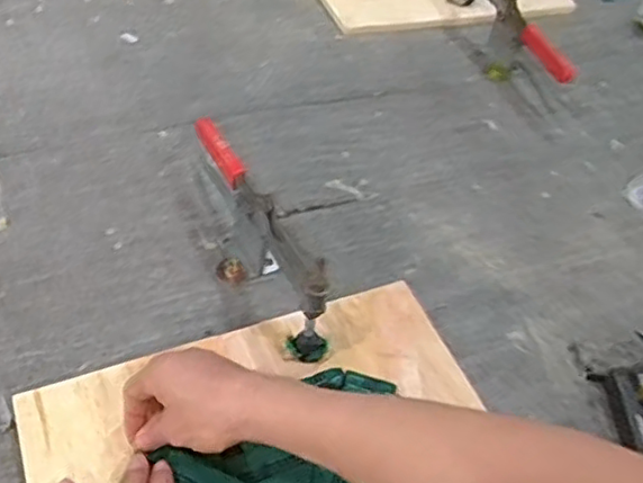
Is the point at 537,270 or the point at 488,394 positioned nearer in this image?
the point at 488,394

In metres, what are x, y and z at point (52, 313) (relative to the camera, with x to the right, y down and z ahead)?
(-0.267, 0.072, 0.678)

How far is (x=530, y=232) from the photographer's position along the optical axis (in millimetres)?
853

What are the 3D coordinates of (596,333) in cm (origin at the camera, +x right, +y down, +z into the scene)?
(28.3, 9.6, 76.1)

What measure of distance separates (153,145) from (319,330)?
332 millimetres

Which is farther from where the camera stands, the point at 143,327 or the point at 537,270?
the point at 537,270

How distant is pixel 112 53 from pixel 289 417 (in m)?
0.680

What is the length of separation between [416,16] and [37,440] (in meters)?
0.858

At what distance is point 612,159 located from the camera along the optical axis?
983 millimetres

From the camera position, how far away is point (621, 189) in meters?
0.935

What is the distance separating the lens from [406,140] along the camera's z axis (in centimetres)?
94.2

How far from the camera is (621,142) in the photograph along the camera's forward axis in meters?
1.001

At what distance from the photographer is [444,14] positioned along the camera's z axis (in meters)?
1.135

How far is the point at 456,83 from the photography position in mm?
1042

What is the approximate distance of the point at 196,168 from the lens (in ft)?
2.730

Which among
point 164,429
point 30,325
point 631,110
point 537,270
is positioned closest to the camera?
point 164,429

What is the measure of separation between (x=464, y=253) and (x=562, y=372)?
6.53 inches

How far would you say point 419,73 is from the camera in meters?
1.032

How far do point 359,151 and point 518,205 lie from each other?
20.6 cm

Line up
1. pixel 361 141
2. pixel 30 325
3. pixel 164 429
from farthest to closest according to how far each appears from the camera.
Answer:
pixel 361 141, pixel 30 325, pixel 164 429

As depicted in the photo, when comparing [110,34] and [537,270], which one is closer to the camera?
[537,270]

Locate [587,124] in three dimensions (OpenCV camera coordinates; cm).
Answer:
(36.8, -16.3, 102.3)

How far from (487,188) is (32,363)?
57.1cm
